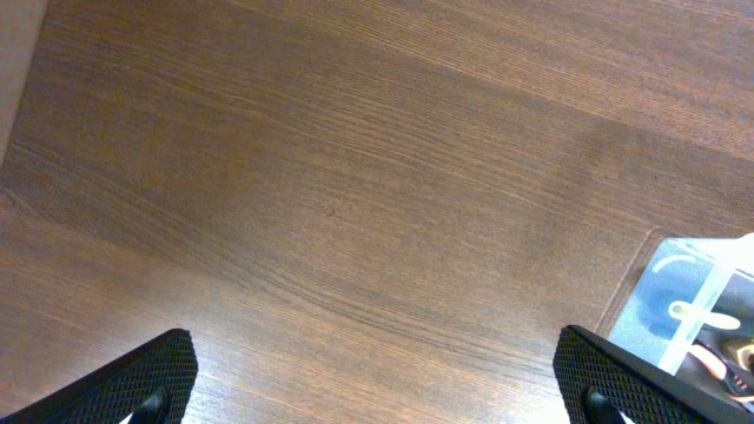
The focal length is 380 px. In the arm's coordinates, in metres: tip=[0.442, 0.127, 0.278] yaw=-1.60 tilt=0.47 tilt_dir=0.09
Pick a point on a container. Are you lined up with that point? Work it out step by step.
Container: pixel (660, 299)
Spot straight below the gripper: (394, 251)
Error right in the image ≈ 0.257 m
Error up in the image ≈ -0.045 m
Image right, in the arm's axes = (cos(yaw), sin(yaw)) = (cos(-1.60), sin(-1.60)) = (-0.029, -1.000)
Image up, in the arm's axes = (-sin(yaw), cos(yaw)) = (1.000, -0.029)
Move = error right * image right + error up * image up = 0.257 * (-0.029, -1.000) + (-0.045) * (1.000, -0.029) = (-0.052, -0.256) m
New position = tip + move = (0.442, 0.127) + (-0.052, -0.256) = (0.390, -0.129) m
Distance to move = sqrt((-0.052)^2 + (-0.256)^2) = 0.261 m
Lined up (within 0.02 m)? 0.261 >= 0.02, so no
